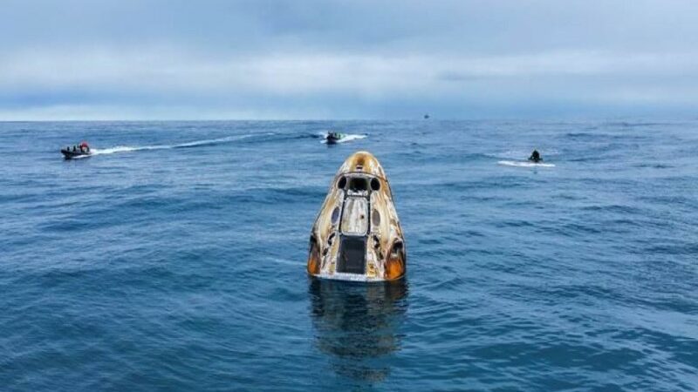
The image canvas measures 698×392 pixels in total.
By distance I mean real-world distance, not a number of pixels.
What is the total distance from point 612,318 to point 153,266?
71.1 feet

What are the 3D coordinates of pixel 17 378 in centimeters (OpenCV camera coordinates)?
(-1041, 575, 1750)

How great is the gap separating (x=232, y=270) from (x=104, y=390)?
39.6 ft

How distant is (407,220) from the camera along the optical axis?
40031 mm

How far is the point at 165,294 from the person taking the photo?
2517cm

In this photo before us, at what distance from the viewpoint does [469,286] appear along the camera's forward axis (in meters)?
26.3

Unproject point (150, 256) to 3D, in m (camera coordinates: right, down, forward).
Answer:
(-10.95, 3.35, 30.70)

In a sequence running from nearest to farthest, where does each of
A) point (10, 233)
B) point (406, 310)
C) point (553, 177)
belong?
point (406, 310)
point (10, 233)
point (553, 177)

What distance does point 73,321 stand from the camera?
2203 centimetres

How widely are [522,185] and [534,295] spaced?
3296cm

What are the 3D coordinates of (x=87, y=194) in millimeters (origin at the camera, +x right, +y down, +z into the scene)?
(-24314, -122, 51781)

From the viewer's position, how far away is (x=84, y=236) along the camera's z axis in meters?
35.8

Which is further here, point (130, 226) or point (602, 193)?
point (602, 193)

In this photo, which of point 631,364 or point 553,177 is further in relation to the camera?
point 553,177

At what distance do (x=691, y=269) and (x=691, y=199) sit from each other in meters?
22.4

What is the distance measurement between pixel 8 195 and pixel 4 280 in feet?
100

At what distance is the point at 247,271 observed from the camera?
93.7 feet

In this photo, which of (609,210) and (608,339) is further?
(609,210)

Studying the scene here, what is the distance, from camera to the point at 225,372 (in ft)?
59.1

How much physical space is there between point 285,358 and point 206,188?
37104 mm

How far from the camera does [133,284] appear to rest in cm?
2638

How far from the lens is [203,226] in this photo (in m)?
38.5

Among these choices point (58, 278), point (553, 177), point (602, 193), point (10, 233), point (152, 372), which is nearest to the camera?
point (152, 372)
